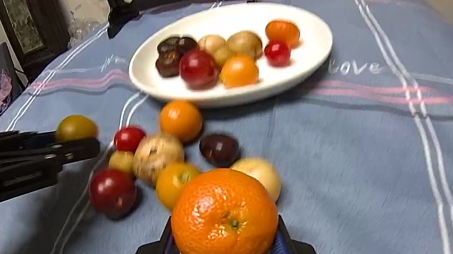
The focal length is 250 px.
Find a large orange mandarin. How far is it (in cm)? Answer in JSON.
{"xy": [224, 217], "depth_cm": 9.2}
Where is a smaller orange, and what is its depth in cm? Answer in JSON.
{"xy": [181, 119], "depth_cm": 21.2}
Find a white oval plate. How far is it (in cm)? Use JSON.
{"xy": [224, 21], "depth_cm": 36.5}
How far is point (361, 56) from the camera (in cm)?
26.1
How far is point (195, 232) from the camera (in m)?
0.092
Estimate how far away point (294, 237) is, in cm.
15.4
